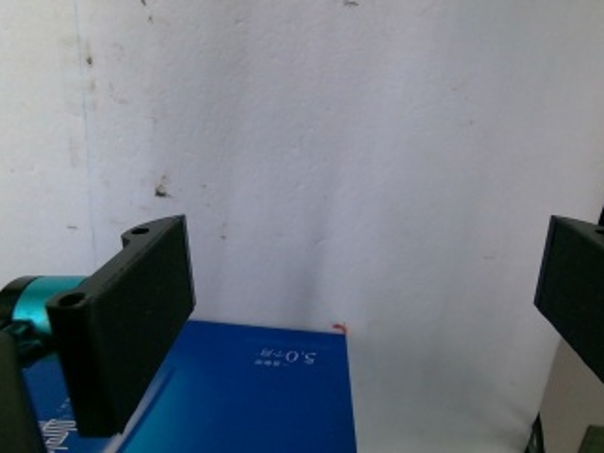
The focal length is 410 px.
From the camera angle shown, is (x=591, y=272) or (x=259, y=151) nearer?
(x=591, y=272)

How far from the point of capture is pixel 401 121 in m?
0.221

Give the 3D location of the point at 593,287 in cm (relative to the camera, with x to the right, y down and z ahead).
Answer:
(6.0, 1.3, 8.1)

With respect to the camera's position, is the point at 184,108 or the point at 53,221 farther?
the point at 53,221

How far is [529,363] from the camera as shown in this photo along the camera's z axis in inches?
10.36

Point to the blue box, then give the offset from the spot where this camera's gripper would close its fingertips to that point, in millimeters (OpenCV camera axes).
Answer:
(240, 397), offset (-46, 74, 86)

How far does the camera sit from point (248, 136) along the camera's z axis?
227 millimetres

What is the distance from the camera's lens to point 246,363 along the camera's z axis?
224mm

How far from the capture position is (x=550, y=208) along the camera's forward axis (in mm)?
232

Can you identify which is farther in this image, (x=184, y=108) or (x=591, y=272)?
(x=184, y=108)

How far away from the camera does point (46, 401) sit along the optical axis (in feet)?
0.609

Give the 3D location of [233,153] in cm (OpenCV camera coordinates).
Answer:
(-3.8, -4.0, 23.0)

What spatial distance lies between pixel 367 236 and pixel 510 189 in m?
0.087

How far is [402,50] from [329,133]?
57mm

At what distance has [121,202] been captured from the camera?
0.241 meters

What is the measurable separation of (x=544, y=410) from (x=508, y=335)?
0.098 m

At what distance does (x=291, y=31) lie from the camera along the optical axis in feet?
0.691

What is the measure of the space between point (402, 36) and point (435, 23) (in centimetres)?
1.8
